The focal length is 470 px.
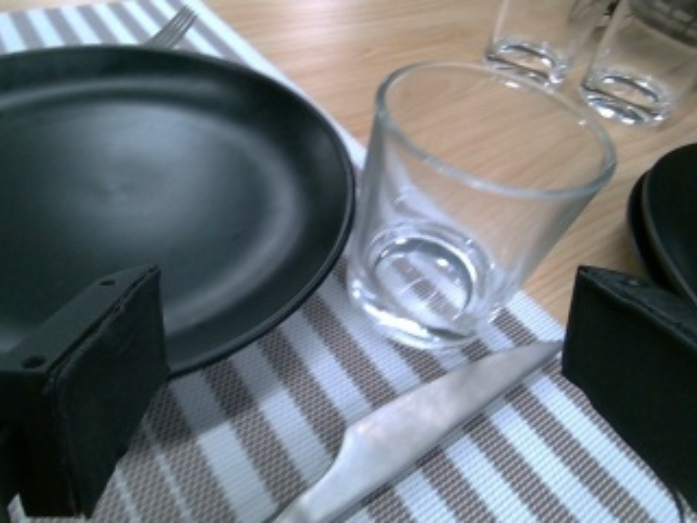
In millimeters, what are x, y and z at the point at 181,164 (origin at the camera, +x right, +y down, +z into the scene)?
(-82, -47, 227)

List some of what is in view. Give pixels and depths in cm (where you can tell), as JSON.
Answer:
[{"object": "clear glass", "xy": [471, 208]}, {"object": "table knife", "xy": [406, 426], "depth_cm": 15.9}, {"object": "black plate", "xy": [81, 197], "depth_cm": 20.3}]

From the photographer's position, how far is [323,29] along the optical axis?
0.379 meters

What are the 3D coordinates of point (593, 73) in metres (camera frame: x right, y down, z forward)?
(0.178, -0.137, 0.353)

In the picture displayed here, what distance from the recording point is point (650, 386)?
0.078 metres

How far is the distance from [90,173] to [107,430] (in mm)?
177

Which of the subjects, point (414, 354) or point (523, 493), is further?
point (414, 354)

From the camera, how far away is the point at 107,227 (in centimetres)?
19.4

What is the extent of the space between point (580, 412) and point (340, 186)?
0.130 meters

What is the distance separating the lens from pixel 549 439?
172 millimetres

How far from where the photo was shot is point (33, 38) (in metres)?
0.301

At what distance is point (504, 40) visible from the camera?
0.355 meters

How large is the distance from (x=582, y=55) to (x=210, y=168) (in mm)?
335

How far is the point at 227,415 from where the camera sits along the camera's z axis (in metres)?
0.157

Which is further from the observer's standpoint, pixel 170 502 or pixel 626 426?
pixel 170 502

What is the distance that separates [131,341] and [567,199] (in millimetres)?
114

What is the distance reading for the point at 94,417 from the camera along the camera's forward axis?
68 mm

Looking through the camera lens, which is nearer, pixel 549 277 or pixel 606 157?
pixel 606 157
